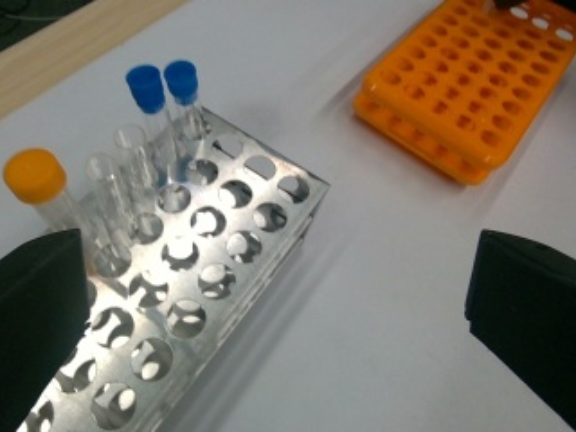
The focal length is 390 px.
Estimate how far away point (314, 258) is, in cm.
28.5
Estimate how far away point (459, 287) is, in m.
0.284
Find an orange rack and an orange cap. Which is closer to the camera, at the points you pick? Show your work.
Orange rack: at (456, 89), depth ~ 31.6 cm
Orange cap: at (33, 170), depth ~ 15.0 cm
Comparison: 15.0 < 31.6
Answer: orange cap
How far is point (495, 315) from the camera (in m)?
0.081
